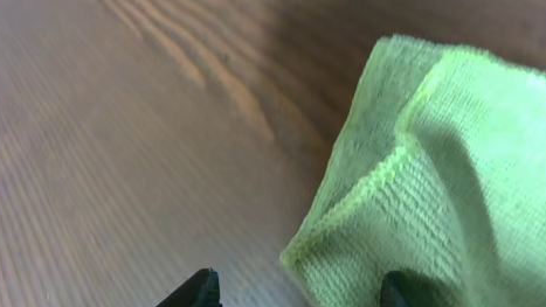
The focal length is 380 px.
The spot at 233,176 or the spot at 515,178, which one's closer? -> the spot at 515,178
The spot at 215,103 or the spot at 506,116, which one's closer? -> the spot at 506,116
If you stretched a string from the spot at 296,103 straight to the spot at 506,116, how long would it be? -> 10.1 cm
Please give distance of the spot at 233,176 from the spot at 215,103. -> 4.7 cm
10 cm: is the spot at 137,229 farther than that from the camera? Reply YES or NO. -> YES
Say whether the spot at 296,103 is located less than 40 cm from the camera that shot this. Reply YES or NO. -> YES
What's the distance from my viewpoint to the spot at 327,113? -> 17.6 cm
